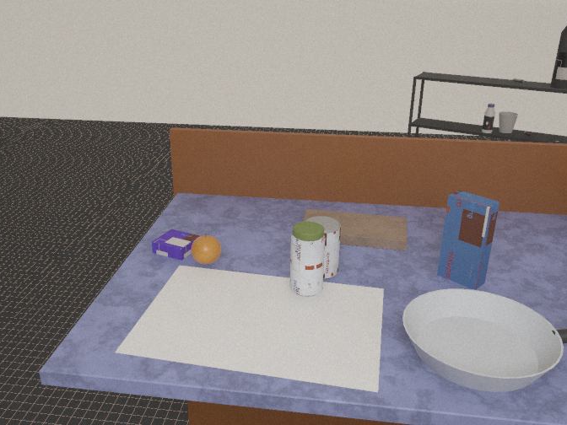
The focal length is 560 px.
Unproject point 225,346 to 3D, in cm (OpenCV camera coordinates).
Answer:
(-9.5, 22.0, 92.4)

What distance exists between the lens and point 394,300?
1063 millimetres

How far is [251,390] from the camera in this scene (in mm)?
830

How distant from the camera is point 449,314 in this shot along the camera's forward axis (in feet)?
3.316

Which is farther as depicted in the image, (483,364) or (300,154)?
(300,154)

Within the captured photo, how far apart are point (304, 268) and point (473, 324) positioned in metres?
0.310

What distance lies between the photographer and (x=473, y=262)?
108.7 cm

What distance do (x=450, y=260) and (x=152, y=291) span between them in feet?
1.921

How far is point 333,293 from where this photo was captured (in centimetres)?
108.0

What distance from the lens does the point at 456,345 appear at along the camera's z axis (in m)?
0.935

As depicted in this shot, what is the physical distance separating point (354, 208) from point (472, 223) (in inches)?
17.04

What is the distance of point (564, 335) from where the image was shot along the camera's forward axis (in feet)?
2.957

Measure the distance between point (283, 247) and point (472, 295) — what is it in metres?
0.417

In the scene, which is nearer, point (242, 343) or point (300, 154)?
point (242, 343)

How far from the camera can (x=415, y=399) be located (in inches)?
32.37

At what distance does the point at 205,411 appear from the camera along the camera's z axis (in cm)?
185.1

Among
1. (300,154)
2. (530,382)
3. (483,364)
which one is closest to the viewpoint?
(530,382)

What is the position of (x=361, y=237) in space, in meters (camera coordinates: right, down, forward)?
(0.173, 0.055, 1.256)

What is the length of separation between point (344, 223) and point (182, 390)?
2.016ft

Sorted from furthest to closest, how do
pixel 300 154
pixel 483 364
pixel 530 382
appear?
pixel 300 154 → pixel 483 364 → pixel 530 382

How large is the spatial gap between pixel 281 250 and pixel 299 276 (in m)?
0.198

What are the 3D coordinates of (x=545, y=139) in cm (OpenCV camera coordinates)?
(120.4, -33.6, 263.9)

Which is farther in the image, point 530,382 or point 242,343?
point 242,343
